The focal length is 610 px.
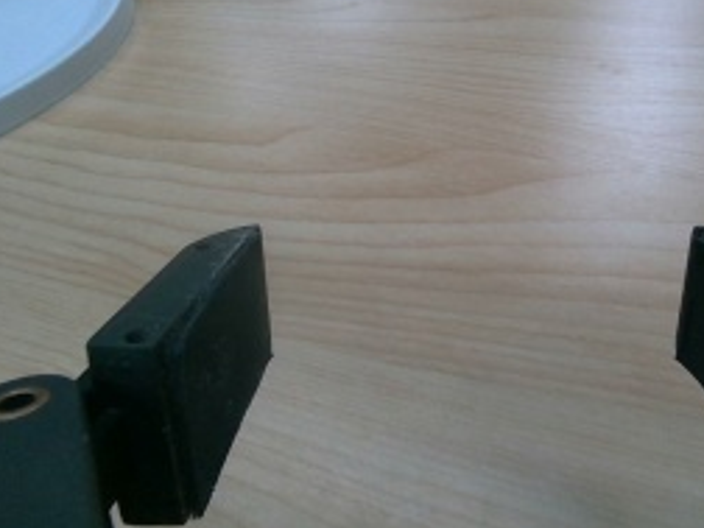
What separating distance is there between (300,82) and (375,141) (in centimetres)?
5.1

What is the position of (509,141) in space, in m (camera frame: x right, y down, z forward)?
(0.054, -0.042, 0.201)

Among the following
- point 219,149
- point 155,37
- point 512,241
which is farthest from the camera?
point 155,37

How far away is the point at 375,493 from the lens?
0.430ft

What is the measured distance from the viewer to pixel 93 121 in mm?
241

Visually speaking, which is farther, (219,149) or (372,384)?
(219,149)

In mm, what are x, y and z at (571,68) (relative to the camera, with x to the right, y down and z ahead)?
(85, -76, 225)

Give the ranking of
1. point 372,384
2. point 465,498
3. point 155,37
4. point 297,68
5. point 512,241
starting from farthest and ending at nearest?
1. point 155,37
2. point 297,68
3. point 512,241
4. point 372,384
5. point 465,498

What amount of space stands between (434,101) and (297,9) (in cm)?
10.2

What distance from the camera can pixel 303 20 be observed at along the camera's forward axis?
27.5 cm

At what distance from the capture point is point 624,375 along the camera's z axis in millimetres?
139

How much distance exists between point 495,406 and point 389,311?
3.8 centimetres

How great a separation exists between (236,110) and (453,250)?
0.358 feet

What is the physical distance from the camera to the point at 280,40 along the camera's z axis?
0.266m

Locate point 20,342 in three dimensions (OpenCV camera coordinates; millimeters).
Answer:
(-86, 20, 174)

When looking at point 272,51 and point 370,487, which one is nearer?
point 370,487

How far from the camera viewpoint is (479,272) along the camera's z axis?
0.165 meters

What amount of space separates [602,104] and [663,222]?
0.198ft

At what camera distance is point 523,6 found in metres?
0.261

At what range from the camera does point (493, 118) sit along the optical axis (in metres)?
0.210

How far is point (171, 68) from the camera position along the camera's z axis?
0.857 ft

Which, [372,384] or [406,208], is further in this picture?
[406,208]

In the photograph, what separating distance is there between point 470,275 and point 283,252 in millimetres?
55
